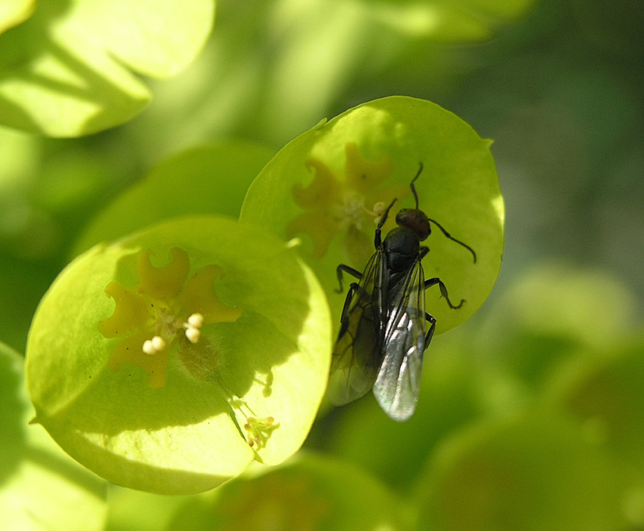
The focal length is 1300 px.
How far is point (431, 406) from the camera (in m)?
0.094
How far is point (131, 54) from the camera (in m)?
0.076
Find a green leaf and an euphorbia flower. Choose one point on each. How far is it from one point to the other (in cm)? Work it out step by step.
Green leaf: pixel (184, 376), depth ≈ 7.6 cm
Euphorbia flower: pixel (161, 312), depth ≈ 7.7 cm
Offset in the image plane ≈ 0.4 cm
Depth offset = 7.7 - 7.6 = 0.1 cm
Straight-line distance = √(offset in the image plane² + depth offset²) = √(0.4² + 0.1²) = 0.4 cm
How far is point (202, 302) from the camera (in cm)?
7.7
